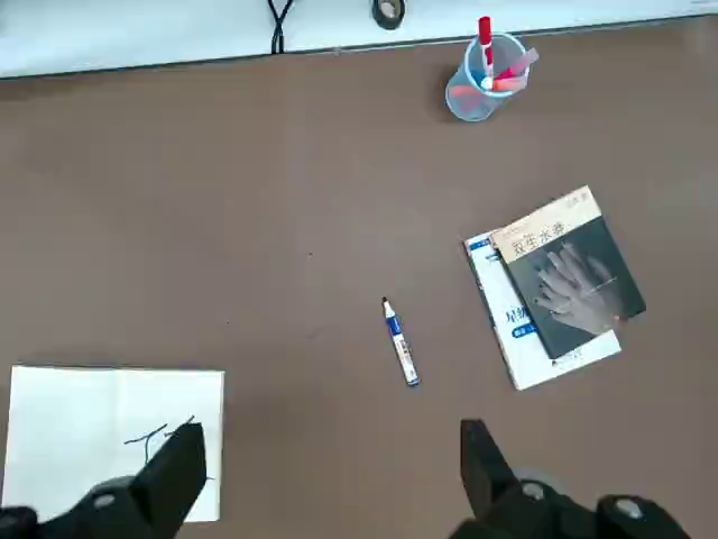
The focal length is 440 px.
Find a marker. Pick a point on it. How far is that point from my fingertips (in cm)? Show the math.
Where the fingertips would meet: pixel (336, 423), depth ≈ 15.6 cm
Marker: pixel (393, 320), depth ≈ 63.8 cm
Forward = object depth − fingertip depth = 63.8 − 15.6 = 48.2 cm
Right of the fingertips ≈ 5.7 cm
Down from the fingertips ≈ 1.7 cm
Total distance = √(forward² + right² + down²) = √(48.2² + 5.7² + 1.7²) = 48.6 cm
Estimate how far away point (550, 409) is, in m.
0.656
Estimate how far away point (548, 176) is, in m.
0.674
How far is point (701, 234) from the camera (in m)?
0.687
